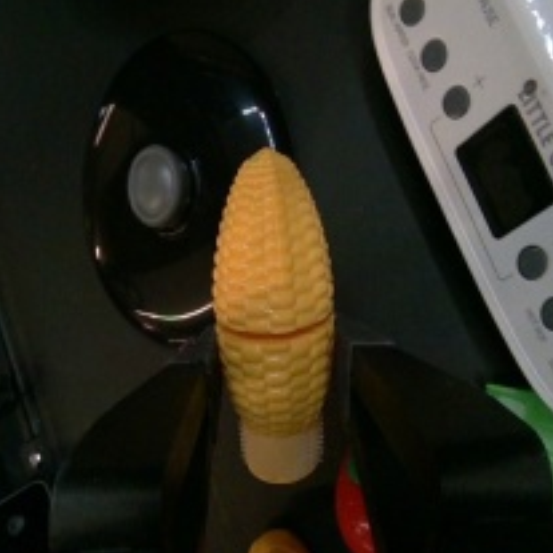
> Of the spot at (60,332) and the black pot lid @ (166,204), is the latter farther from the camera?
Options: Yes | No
No
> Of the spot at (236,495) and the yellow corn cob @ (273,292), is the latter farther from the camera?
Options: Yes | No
No
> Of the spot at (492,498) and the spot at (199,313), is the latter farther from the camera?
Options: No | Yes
Yes
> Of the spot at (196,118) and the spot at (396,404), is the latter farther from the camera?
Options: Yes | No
No
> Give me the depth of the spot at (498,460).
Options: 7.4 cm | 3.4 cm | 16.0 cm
7.4 cm
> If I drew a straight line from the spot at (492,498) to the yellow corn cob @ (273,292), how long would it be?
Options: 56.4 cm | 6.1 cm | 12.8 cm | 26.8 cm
6.1 cm
